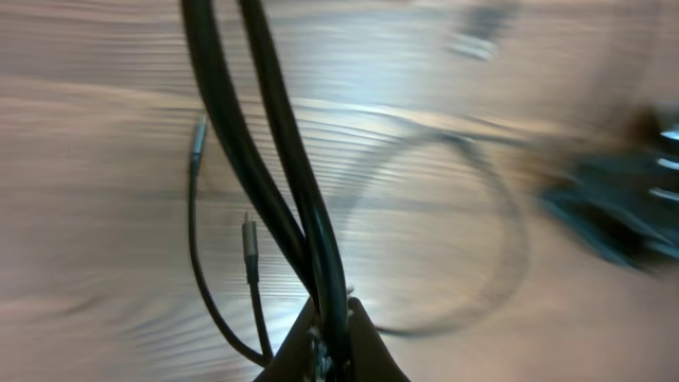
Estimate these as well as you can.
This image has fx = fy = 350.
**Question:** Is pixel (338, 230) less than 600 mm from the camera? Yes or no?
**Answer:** yes

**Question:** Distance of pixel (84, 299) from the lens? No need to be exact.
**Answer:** The depth is 267 mm.

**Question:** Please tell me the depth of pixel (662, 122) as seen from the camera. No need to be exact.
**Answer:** I'd say 299 mm.

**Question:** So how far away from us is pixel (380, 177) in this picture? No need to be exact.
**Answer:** It's about 277 mm away.

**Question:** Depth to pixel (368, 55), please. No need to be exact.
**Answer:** Approximately 255 mm.

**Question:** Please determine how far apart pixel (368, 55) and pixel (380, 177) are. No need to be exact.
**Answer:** Best guess: 93 mm.

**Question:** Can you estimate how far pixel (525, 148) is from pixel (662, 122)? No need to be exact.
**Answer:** Somewhere around 130 mm.

